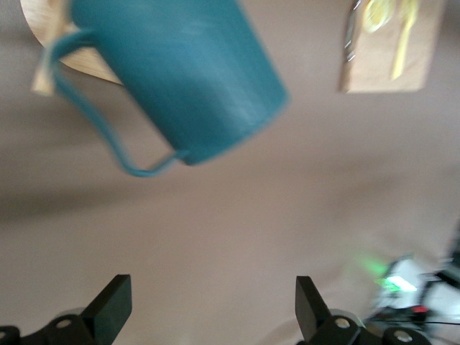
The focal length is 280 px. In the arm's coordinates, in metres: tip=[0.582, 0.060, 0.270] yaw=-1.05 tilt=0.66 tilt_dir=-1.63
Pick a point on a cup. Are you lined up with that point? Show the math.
Cup: pixel (180, 79)
Where the gripper would land if lowered straight down: (113, 153)
Error right in the image ≈ 0.013 m
Error up in the image ≈ 0.109 m
Image right, in the arm's axes = (cos(yaw), sin(yaw)) = (cos(-1.05), sin(-1.05)) = (0.498, -0.867)
Image up, in the arm's axes = (-sin(yaw), cos(yaw)) = (0.867, 0.498)
Move = error right · image right + error up · image up = 0.013 · (0.498, -0.867) + 0.109 · (0.867, 0.498) = (0.101, 0.043) m
Target = tip + move = (0.582, 0.060) + (0.101, 0.043) = (0.683, 0.103) m
Distance to move = √(0.101² + 0.043²) = 0.110 m
Lined up (within 0.02 m)? 0.110 ≥ 0.02, so no
